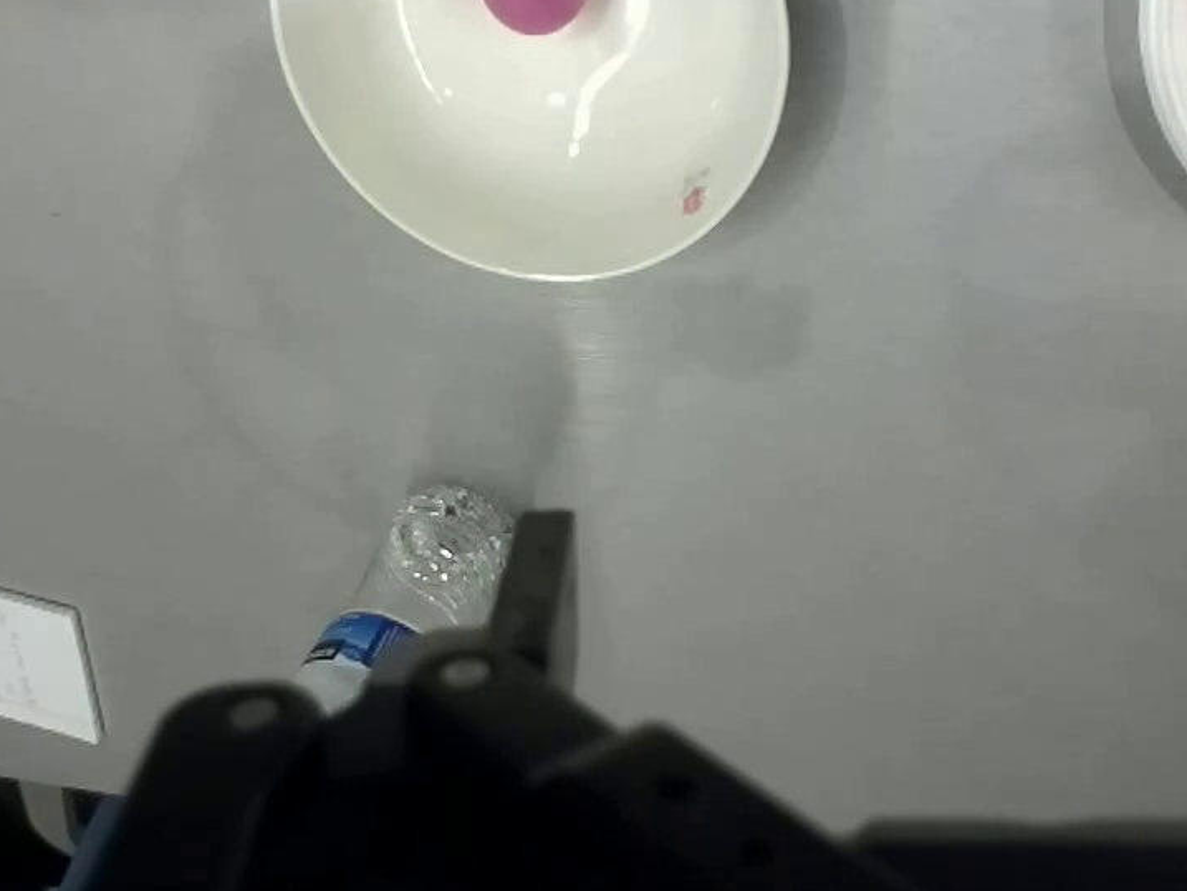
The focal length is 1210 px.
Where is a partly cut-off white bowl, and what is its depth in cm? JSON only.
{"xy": [558, 154], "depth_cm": 46.7}
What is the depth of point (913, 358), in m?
0.522
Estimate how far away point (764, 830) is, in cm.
8.8
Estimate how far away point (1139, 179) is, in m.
0.457
